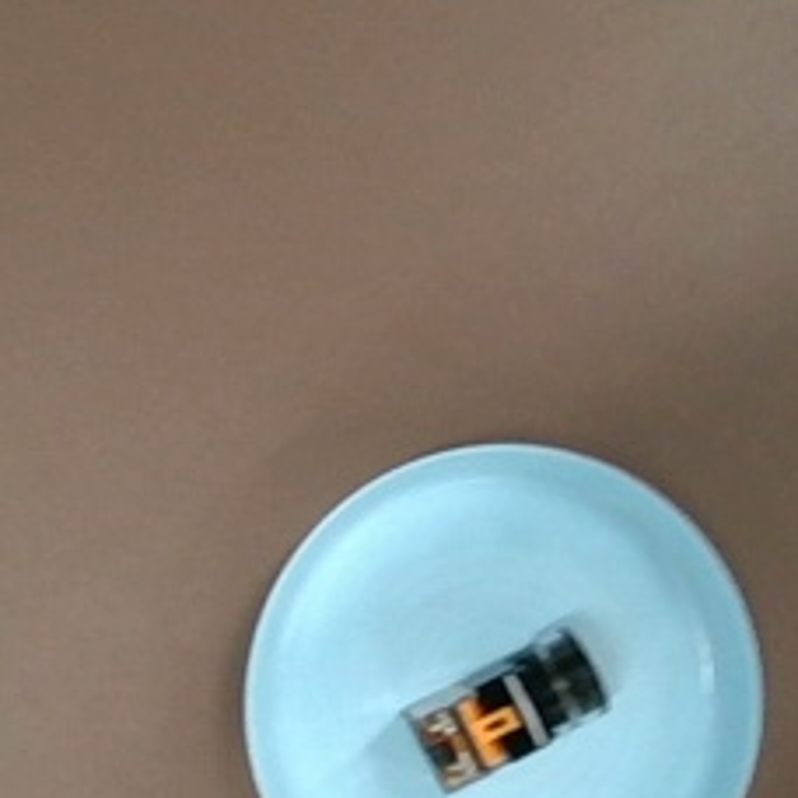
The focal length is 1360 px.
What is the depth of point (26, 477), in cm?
49.7
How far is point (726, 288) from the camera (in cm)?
51.1
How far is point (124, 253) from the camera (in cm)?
49.9
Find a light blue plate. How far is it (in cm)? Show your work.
Pixel: (488, 544)
Endpoints: (246, 703), (761, 703)
Size in pixels = 761 − 246 = 515 px
Real size ≈ 18.7 cm
Distance from the camera = focal length × real size ÷ size in pixels = 1360 × 18.7 ÷ 515 = 49.4 cm
